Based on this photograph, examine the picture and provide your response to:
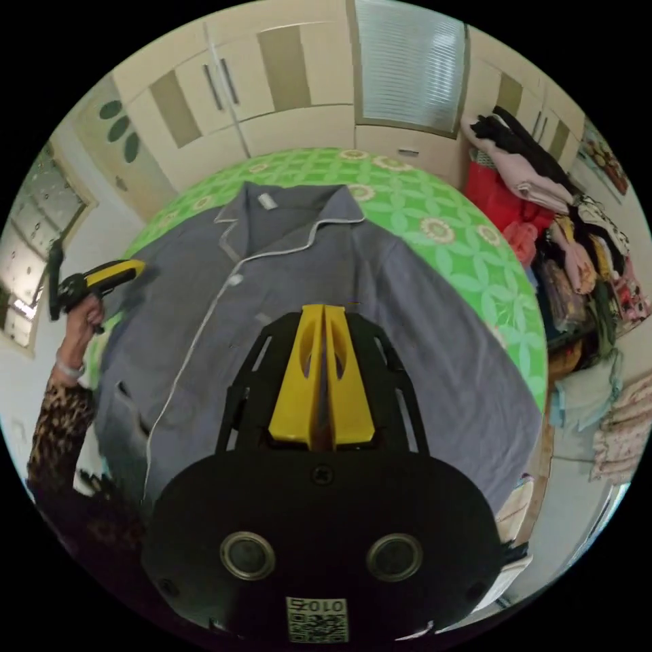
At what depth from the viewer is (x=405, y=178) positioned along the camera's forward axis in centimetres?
37.0

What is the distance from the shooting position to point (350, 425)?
63 millimetres

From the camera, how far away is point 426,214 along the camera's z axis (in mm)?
317

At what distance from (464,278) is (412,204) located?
20.1 centimetres

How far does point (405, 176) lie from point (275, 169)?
0.372 meters

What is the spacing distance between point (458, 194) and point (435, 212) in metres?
0.160

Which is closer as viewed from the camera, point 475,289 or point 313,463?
point 313,463

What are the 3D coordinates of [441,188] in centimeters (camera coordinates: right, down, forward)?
(29.4, -37.2, 35.4)

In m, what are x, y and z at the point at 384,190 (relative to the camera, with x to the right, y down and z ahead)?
(0.130, -0.322, 0.350)

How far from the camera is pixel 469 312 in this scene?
22.3cm

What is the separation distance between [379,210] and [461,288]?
0.700 feet

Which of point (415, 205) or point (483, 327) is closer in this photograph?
point (483, 327)

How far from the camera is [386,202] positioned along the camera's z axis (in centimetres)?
33.2

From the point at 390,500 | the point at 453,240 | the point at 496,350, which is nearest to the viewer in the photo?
the point at 390,500

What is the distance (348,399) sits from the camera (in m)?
0.071

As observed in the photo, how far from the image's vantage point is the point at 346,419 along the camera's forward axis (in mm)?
65

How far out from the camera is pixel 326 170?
39.9 centimetres

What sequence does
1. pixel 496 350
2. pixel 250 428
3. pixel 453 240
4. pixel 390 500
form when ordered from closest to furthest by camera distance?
pixel 390 500 → pixel 250 428 → pixel 496 350 → pixel 453 240

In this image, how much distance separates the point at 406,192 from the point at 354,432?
487 mm

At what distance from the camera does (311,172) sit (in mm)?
399

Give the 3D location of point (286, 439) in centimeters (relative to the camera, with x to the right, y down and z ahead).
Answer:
(-1.4, 3.6, 6.0)
